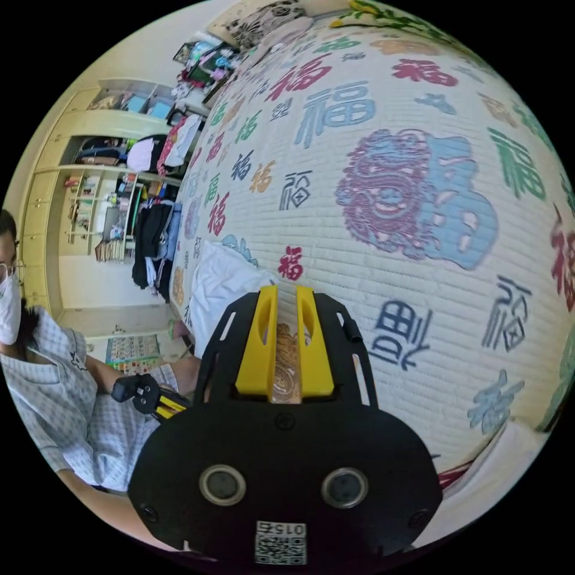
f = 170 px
When you look at this photo, can you tell me which of the two, point (299,172) or point (335,345), is positioned farther away from the camera that took it? Answer in a sentence.
Point (299,172) is the more distant one.
Who's farther from the camera here, point (282,353) or point (353,266)? Answer in a sentence.
I'd go with point (282,353).
What's the distance to point (422,268) from the camera position? [centimetres] Tell me briefly.
Around 10.0 cm.
For this photo, is point (270,253) or point (402,396) closer to the camera? Answer in a sentence.
It looks like point (402,396) is nearer.
Find the real distance, not the image one, between point (422,268) and point (402,396). [centimetres] Tell me briefly.
Close to 10.6 cm.
